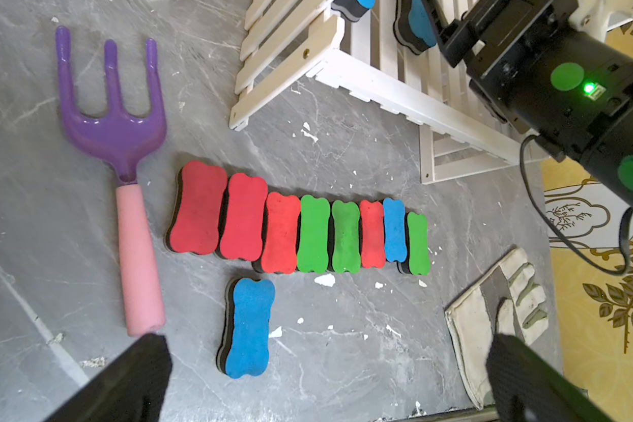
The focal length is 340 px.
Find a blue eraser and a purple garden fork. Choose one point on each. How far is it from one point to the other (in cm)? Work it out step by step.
Blue eraser: pixel (248, 355), depth ≈ 28.2 cm
Purple garden fork: pixel (119, 137), depth ≈ 26.9 cm
Offset in the image plane ≈ 19.6 cm
Depth offset = 28.2 - 26.9 = 1.3 cm
Total distance = √(offset in the image plane² + depth offset²) = √(19.6² + 1.3²) = 19.6 cm
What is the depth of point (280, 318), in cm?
32.5
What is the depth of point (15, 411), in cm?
21.1
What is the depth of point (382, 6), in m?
0.303
